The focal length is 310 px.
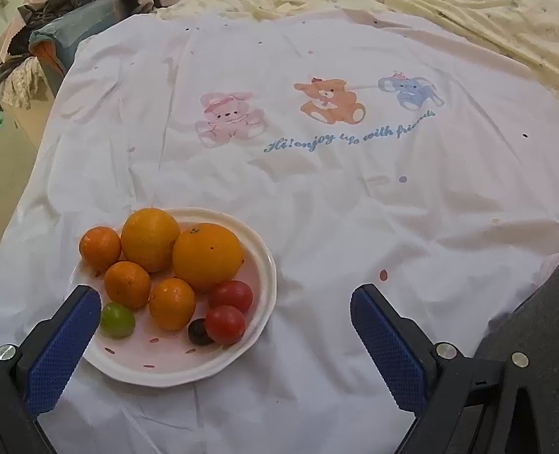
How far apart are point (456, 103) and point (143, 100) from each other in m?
0.562

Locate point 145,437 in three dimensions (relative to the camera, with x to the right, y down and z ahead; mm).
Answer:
(-89, 161, 172)

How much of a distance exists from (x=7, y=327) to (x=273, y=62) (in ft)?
2.066

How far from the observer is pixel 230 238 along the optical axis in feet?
0.883

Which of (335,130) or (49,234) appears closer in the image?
(49,234)

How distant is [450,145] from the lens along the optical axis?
364 mm

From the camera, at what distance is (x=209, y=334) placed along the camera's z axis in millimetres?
218

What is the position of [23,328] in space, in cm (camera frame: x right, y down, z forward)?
(-24.3, 10.9, 20.9)

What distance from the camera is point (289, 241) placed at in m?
0.305

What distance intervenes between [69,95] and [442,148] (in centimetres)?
66.3

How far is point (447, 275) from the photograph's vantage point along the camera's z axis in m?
0.262

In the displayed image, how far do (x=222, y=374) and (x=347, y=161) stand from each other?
0.285 meters

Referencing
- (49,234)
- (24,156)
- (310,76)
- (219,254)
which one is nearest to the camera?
(219,254)

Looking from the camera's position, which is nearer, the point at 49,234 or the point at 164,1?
the point at 49,234

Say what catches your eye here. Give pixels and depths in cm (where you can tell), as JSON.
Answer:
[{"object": "green fruit", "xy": [117, 320], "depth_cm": 22.4}, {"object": "dark grape", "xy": [199, 331], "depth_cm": 23.3}, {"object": "sheet", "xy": [337, 179], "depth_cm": 36.1}, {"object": "white plate", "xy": [262, 263], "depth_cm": 27.9}, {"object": "cream blanket", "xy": [510, 21]}]

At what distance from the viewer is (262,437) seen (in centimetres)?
18.2

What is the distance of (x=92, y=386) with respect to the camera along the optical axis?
0.625ft

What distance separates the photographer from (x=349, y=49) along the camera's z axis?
1.930 ft
